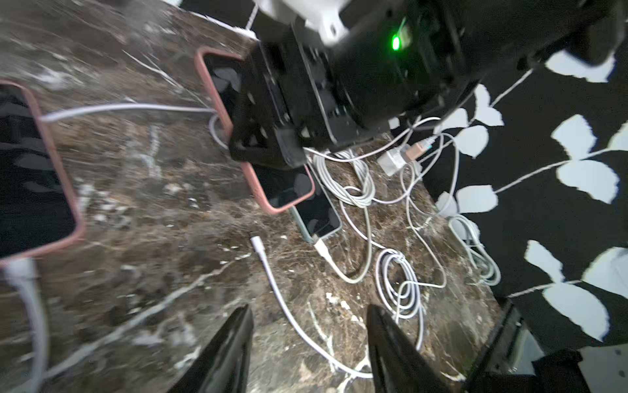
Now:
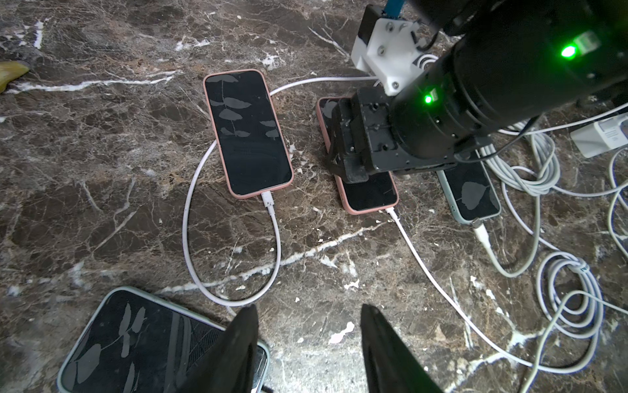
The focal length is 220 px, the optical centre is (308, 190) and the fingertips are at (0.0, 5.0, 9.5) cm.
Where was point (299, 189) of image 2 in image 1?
[97, 244]
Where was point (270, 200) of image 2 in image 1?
[27, 272]
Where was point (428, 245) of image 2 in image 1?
[283, 274]
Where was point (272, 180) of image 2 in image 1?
[31, 241]
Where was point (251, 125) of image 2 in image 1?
out of view
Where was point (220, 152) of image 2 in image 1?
out of view
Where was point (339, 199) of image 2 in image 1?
[167, 246]
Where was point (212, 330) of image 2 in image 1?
out of view
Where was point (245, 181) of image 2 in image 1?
out of view
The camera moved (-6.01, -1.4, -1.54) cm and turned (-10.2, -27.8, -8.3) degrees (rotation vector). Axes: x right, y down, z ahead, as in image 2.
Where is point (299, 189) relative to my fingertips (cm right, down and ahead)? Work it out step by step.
Same point in image 1: (97, 244)
Lens distortion: small
Without the rotation = (97, 244) rotated by (10.2, 27.8, 8.3) degrees = (245, 179)
Disparity in x = 245 - 299 = -54 px
Pixels from centre = 245 - 308 = -63 px
Depth = (focal length × move right - pixels from centre × move ahead) / disparity = (220 × (-6.01) - (-63) × (-1.54)) / (-54) = (-1322.2 - 97.02) / (-54) = -1419.22 / (-54) = 26.3 cm
Right of the camera = (x - centre x) × depth / focal length = (299 - 308) × 26.3 / 220 = -1.1 cm
Down from the camera = (y - centre y) × depth / focal length = (189 - 190) × 26.3 / 220 = -0.1 cm
From the fingertips = (right, down, depth) - fingertips = (-1.1, -0.1, 26.3) - (0.0, 5.0, 9.5) = (-1.1, -5.1, 16.8) cm
Between the fingers? no
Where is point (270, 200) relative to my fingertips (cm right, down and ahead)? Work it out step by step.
Same point in image 1: (27, 272)
Lens distortion: small
Without the rotation = (27, 272) rotated by (10.2, 27.8, 8.3) degrees = (210, 190)
Disparity in x = 210 - 270 = -60 px
Pixels from centre = 210 - 308 = -98 px
Depth = (focal length × move right - pixels from centre × move ahead) / disparity = (220 × (-6.01) - (-98) × (-1.54)) / (-60) = (-1322.2 - 150.92) / (-60) = -1473.12 / (-60) = 24.6 cm
Right of the camera = (x - centre x) × depth / focal length = (270 - 308) × 24.6 / 220 = -4.2 cm
Down from the camera = (y - centre y) × depth / focal length = (200 - 190) × 24.6 / 220 = 1.1 cm
From the fingertips = (right, down, depth) - fingertips = (-4.2, 1.1, 24.6) - (0.0, 5.0, 9.5) = (-4.2, -3.9, 15.1) cm
Between the fingers? no
